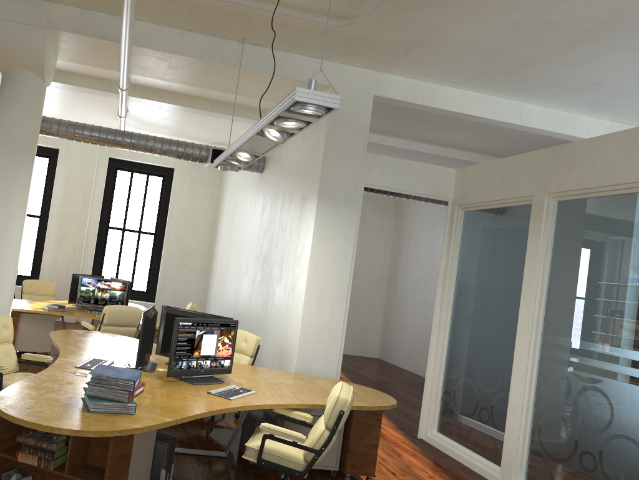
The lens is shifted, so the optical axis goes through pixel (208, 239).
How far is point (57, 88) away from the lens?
9703 millimetres

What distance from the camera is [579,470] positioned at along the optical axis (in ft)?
15.6

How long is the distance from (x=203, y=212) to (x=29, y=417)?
1041cm

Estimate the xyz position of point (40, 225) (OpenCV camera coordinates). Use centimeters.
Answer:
(-400, -33, 1313)

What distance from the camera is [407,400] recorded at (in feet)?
30.1

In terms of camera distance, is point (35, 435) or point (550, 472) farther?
point (550, 472)

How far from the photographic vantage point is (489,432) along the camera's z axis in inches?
231

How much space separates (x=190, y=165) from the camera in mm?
13443

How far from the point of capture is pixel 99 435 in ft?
10.5

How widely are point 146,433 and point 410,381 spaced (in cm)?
865

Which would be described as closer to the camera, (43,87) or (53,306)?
(43,87)

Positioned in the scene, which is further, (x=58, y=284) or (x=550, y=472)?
(x=58, y=284)

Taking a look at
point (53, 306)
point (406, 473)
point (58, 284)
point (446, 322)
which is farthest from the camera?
point (58, 284)

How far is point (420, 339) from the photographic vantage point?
12.4 m

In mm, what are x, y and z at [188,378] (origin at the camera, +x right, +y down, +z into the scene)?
(-183, 1215, 4863)

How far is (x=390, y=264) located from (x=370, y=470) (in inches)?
388

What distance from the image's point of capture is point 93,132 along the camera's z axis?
29.6 feet

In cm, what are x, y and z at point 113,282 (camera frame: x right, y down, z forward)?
(-159, 71, 920)

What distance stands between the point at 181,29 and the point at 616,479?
5984mm

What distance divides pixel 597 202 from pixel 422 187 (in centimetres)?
216

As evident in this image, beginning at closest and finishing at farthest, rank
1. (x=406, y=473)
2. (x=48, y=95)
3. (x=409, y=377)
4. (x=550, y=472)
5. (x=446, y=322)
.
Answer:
(x=550, y=472), (x=406, y=473), (x=446, y=322), (x=48, y=95), (x=409, y=377)

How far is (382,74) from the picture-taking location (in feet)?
22.6

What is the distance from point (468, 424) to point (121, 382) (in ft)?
14.7
